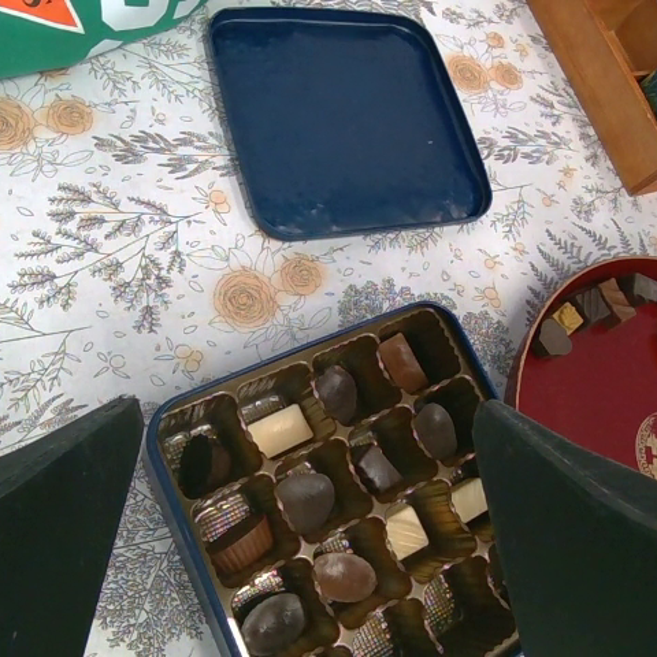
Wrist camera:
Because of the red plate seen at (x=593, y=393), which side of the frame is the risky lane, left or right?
right
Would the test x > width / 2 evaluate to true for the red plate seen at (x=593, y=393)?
yes
